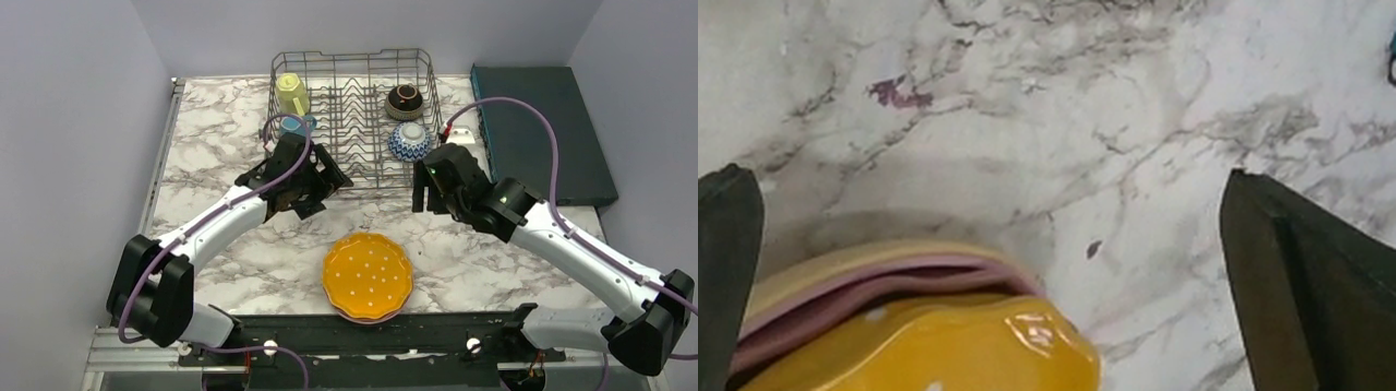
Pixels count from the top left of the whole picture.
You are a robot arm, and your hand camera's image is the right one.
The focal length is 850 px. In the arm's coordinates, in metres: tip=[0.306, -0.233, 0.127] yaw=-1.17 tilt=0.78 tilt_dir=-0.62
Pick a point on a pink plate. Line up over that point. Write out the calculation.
Pink plate: pixel (870, 280)
Going straight down, the gripper lands at: (735, 4)
Offset right in the image: about 0.014 m
Offset up in the image: about -0.082 m
Image right, in the arm's axes = (cos(yaw), sin(yaw)) = (cos(-1.17), sin(-1.17)) = (0.390, -0.921)
Image up, in the arm's axes = (-sin(yaw), cos(yaw)) = (0.921, 0.390)
Move = offset right * image right + offset up * image up = 0.014 * (0.390, -0.921) + (-0.082) * (0.921, 0.390) = (-0.070, -0.045) m
Goal = tip + move = (0.306, -0.233) + (-0.070, -0.045) = (0.236, -0.278) m
Length of the move = sqrt((-0.070)^2 + (-0.045)^2) = 0.083 m
Already lined up (within 0.02 m)? 0.083 >= 0.02, so no
